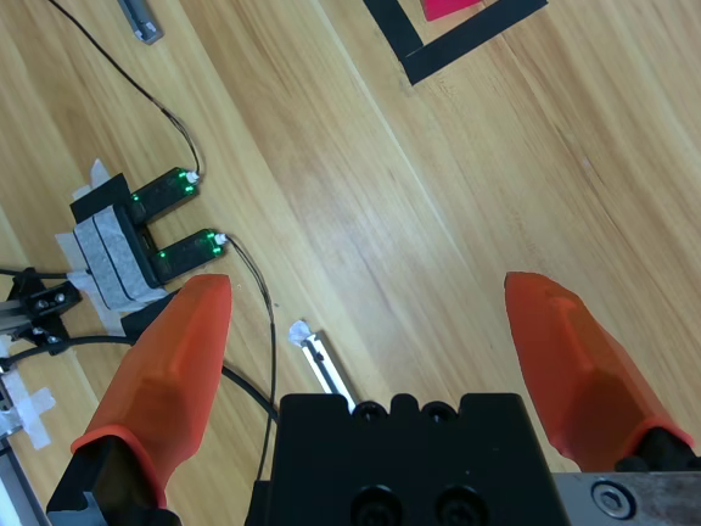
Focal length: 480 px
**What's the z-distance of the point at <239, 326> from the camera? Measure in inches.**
14.4 inches

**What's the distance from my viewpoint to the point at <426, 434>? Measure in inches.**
2.9 inches

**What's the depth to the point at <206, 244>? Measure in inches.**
13.9 inches

